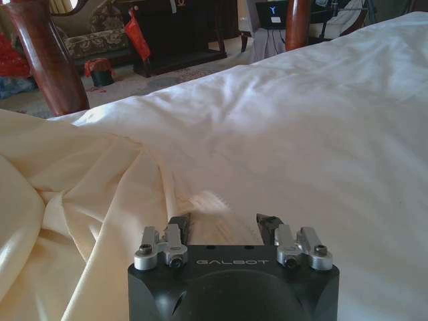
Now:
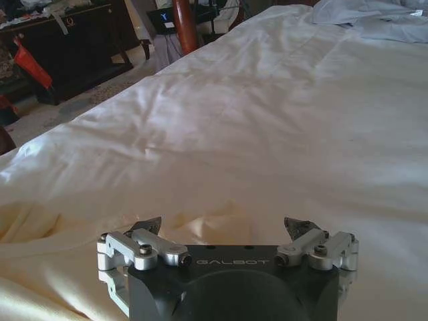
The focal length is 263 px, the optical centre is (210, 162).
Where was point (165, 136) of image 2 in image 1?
[244, 143]
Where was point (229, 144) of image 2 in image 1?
[336, 184]
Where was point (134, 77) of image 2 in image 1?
[225, 65]
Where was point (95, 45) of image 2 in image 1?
[198, 28]
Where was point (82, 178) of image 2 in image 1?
hidden
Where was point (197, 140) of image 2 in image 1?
[288, 163]
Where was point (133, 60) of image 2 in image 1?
[228, 50]
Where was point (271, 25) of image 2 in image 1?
[411, 34]
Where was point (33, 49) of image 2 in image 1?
[142, 22]
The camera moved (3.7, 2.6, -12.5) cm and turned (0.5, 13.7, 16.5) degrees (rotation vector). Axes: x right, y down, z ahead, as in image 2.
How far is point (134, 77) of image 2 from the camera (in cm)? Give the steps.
Same point in image 1: (225, 65)
Lens distortion: small
With the camera's turn undone = (225, 65) rotated by (-0.5, -13.7, -16.5) degrees = (134, 74)
Parallax in y = 74 - 77 = -3 px, too small to triangulate
Depth by eye: about 318.5 cm
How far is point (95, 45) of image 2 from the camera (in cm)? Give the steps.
Same point in image 1: (198, 28)
Lens distortion: small
With the camera's turn undone = (198, 28) rotated by (-0.5, -13.7, -16.5) degrees = (94, 42)
Parallax in y = 42 - 45 = -3 px, too small to triangulate
Depth by eye: about 328.0 cm
